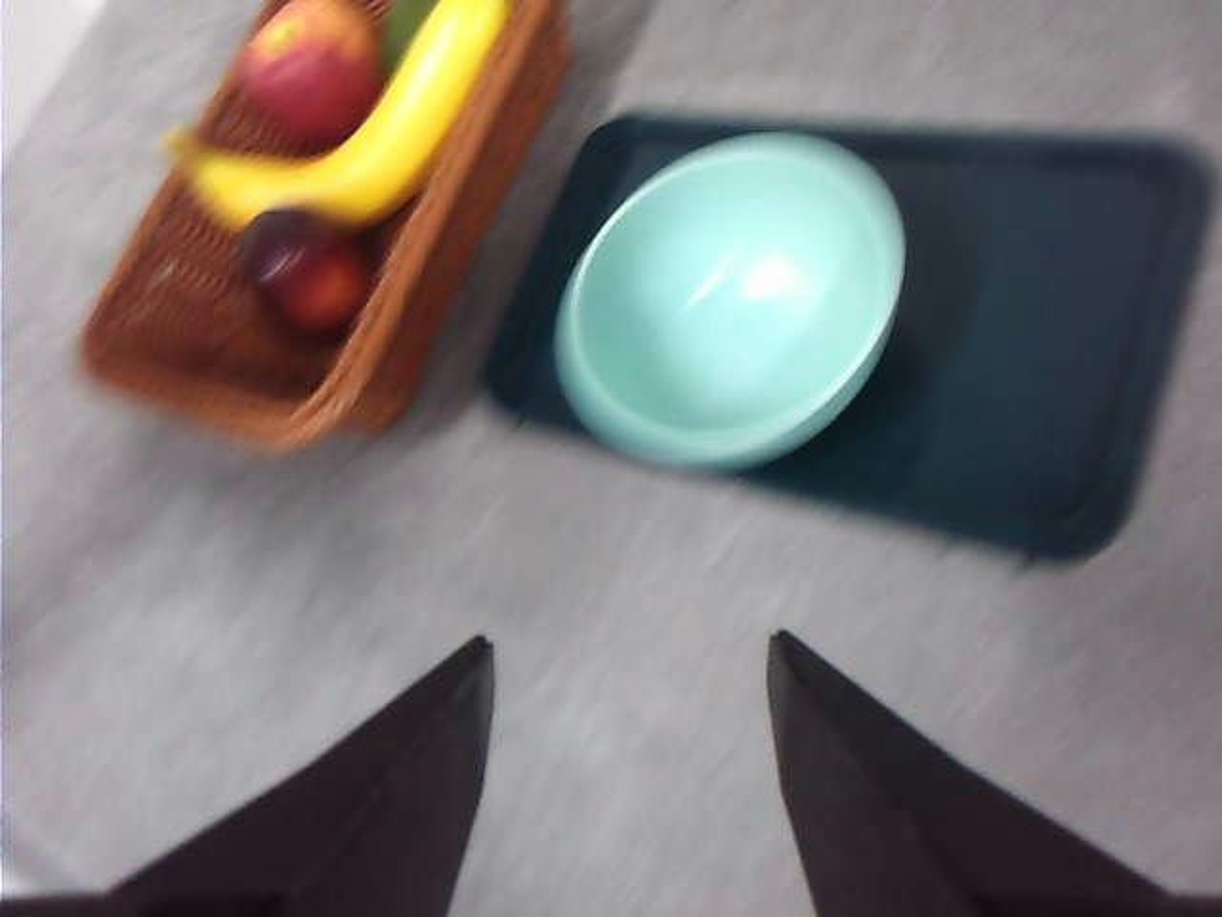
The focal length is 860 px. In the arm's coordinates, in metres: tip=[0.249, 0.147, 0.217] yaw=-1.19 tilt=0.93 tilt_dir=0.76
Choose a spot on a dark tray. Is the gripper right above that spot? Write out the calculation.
Dark tray: pixel (999, 425)
Going straight down, the gripper lands at: (889, 797)
Error right in the picture ~ 0.056 m
Error up in the picture ~ 0.121 m
Picture right, in the arm's axes = (cos(yaw), sin(yaw)) = (cos(-1.19), sin(-1.19)) = (0.372, -0.928)
Picture up, in the arm's axes = (-sin(yaw), cos(yaw)) = (0.928, 0.372)
Move = error right * picture right + error up * picture up = 0.056 * (0.372, -0.928) + 0.121 * (0.928, 0.372) = (0.133, -0.007) m
Goal = tip + move = (0.249, 0.147) + (0.133, -0.007) = (0.382, 0.140) m
Length of the move = sqrt(0.133**2 + (-0.007)**2) = 0.133 m
Lined up (within 0.02 m)? 0.133 >= 0.02, so no
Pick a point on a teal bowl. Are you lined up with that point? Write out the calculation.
Teal bowl: pixel (728, 310)
Going straight down, the gripper lands at: (889, 797)
Error right in the picture ~ -0.038 m
Error up in the picture ~ 0.193 m
Picture right, in the arm's axes = (cos(yaw), sin(yaw)) = (cos(-1.19), sin(-1.19)) = (0.372, -0.928)
Picture up, in the arm's axes = (-sin(yaw), cos(yaw)) = (0.928, 0.372)
Move = error right * picture right + error up * picture up = -0.038 * (0.372, -0.928) + 0.193 * (0.928, 0.372) = (0.165, 0.107) m
Goal = tip + move = (0.249, 0.147) + (0.165, 0.107) = (0.414, 0.254) m
Length of the move = sqrt(0.165**2 + 0.107**2) = 0.197 m
Lined up (within 0.02 m)? 0.197 >= 0.02, so no
